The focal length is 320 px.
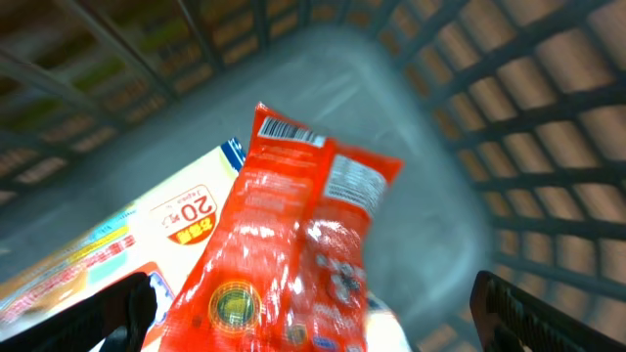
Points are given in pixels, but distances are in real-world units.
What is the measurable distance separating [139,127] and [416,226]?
208mm

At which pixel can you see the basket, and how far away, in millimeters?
(528, 128), 158 millimeters

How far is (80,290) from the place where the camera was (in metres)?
0.187

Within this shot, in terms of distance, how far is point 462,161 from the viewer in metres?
0.222

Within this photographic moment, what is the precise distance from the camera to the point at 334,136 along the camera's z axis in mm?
235

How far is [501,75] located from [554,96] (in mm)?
26

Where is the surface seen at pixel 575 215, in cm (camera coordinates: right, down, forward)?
(13.5, 2.0, 16.2)

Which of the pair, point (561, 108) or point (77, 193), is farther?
point (77, 193)

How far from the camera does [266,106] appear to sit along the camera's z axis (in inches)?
9.13

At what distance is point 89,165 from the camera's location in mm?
214

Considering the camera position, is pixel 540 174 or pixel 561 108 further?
pixel 540 174

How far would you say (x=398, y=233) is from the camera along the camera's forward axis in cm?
23.5

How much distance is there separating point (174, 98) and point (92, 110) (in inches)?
1.93

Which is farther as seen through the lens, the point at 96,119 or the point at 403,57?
the point at 403,57

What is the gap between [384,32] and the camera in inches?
8.26

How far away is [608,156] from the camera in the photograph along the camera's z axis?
0.433 feet

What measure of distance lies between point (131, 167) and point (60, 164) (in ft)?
0.131

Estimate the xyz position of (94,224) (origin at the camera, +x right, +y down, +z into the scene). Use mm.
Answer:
(-153, 33, 220)
